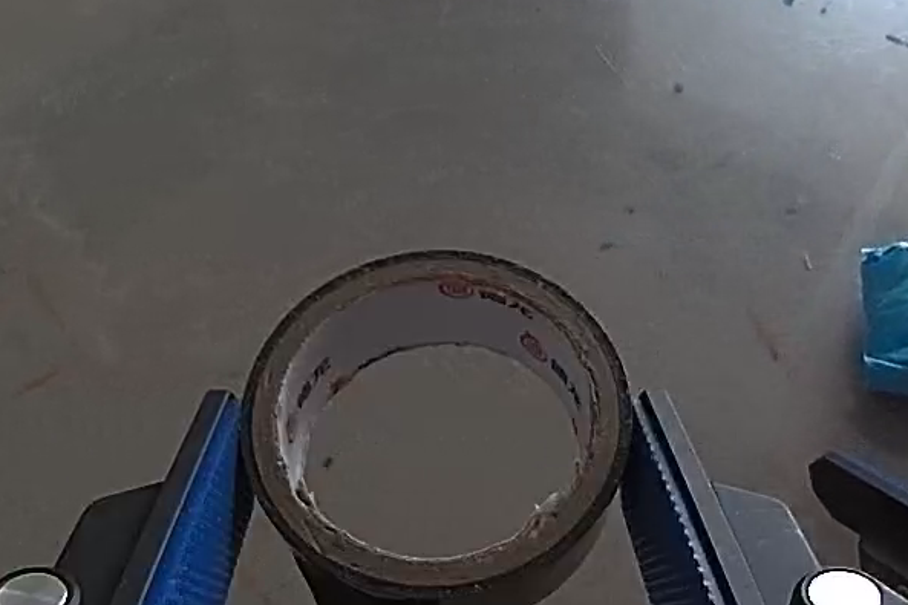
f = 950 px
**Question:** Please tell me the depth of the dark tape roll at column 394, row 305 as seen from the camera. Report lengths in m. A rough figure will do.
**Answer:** Depth: 0.13 metres.

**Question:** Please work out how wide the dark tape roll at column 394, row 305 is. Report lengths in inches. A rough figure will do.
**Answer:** 2 inches

